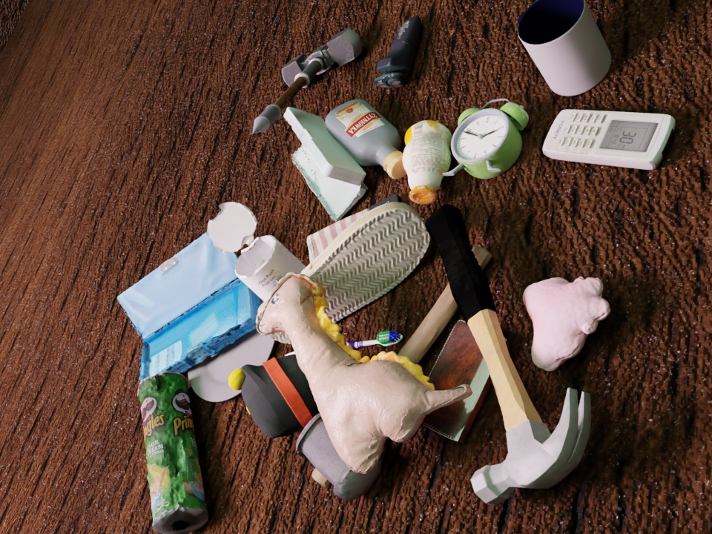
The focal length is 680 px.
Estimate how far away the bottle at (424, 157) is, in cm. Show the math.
Edges: (427, 120), (426, 204)
Physical size across the line of sight ≈ 11.0 cm
Size in the image = √((427 − 426)² + (204 − 120)²) = 84 px
Distance = focal length × physical size ÷ size in the image = 680 × 11.0 ÷ 84 = 89.0 cm
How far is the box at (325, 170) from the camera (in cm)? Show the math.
Edges: (284, 113), (356, 203)
Physical size across the line of sight ≈ 17.5 cm
Size in the image = √((356 − 284)² + (203 − 113)²) = 115 px
Distance = focal length × physical size ÷ size in the image = 680 × 17.5 ÷ 115 = 103.5 cm
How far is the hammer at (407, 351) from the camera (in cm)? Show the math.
Edges: (487, 249), (316, 483)
Physical size across the line of sight ≈ 33.4 cm
Size in the image = √((487 − 316)² + (483 − 249)²) = 290 px
Distance = focal length × physical size ÷ size in the image = 680 × 33.4 ÷ 290 = 78.3 cm
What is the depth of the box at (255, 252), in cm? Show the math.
Edges: (219, 204), (287, 274)
Physical size across the line of sight ≈ 13.3 cm
Size in the image = √((287 − 219)² + (274 − 204)²) = 98 px
Distance = focal length × physical size ÷ size in the image = 680 × 13.3 ÷ 98 = 92.3 cm
